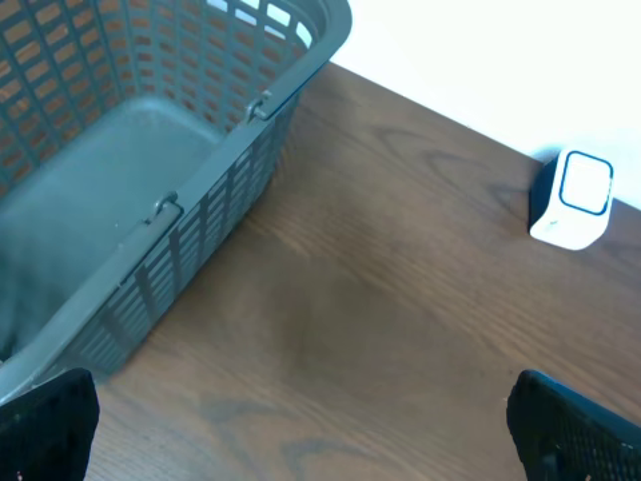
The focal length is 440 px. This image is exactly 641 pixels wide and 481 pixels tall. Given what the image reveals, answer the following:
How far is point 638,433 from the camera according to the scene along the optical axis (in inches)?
2.64

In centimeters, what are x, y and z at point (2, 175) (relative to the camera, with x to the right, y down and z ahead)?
(-34.7, -7.1, 45.3)

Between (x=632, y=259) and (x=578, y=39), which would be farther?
(x=632, y=259)

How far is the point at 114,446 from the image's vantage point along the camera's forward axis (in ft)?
1.37

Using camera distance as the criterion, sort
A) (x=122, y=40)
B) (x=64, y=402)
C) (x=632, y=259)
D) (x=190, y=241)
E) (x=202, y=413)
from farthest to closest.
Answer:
1. (x=632, y=259)
2. (x=122, y=40)
3. (x=202, y=413)
4. (x=190, y=241)
5. (x=64, y=402)

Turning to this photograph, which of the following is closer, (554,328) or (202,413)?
(202,413)

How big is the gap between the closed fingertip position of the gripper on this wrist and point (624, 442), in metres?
0.06

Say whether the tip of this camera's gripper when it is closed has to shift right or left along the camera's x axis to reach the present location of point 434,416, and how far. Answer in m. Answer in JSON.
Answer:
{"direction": "right", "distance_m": 0.137}

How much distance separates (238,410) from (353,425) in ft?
0.42

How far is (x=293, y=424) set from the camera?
46.6 cm

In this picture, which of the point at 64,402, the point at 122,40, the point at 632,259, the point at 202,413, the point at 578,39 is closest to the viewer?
the point at 64,402

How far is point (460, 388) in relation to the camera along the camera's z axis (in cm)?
52.6

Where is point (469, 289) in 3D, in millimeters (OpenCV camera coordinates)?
(198, 65, 589)

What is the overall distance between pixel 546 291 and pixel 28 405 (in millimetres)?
652

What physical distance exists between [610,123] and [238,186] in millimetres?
553

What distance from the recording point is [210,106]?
547 millimetres

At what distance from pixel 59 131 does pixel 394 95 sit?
500 mm

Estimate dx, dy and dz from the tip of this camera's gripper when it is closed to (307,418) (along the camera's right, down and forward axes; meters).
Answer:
(-0.009, 0.161, 0.377)

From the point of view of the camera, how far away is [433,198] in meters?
0.64

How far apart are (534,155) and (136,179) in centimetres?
61.1

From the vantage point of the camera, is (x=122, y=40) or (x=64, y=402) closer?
(x=64, y=402)

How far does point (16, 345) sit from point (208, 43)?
37.4 centimetres

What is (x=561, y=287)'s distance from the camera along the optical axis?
24.45 inches

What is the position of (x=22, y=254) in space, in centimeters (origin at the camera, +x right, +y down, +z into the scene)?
(-32.8, 1.5, 45.7)

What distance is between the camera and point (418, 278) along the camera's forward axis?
1.902ft

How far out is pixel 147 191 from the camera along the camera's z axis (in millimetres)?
523

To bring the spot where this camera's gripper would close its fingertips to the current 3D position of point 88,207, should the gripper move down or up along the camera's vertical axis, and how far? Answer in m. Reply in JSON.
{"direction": "up", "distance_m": 0.072}
